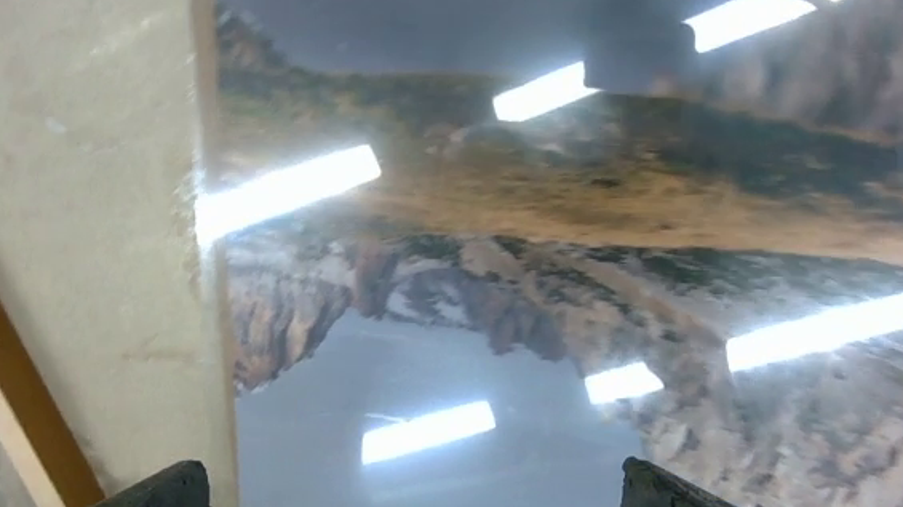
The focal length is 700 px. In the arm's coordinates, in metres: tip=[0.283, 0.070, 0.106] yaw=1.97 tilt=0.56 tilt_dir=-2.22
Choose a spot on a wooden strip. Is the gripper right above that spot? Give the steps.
Wooden strip: at (26, 415)
Spot straight below the gripper: (494, 351)
Error right in the image ≈ -0.189 m
Error up in the image ≈ -0.043 m
Image right, in the arm's axes = (cos(yaw), sin(yaw)) = (cos(1.97), sin(1.97)) = (-0.389, 0.921)
Image up, in the arm's axes = (-sin(yaw), cos(yaw)) = (-0.921, -0.389)
Move = error right · image right + error up · image up = -0.189 · (-0.389, 0.921) + (-0.043) · (-0.921, -0.389) = (0.113, -0.157) m
Target = tip + move = (0.283, 0.070) + (0.113, -0.157) = (0.396, -0.087) m
Distance to move = √(0.113² + (-0.157)²) = 0.193 m
Lined up (within 0.02 m)? 0.193 ≥ 0.02, so no
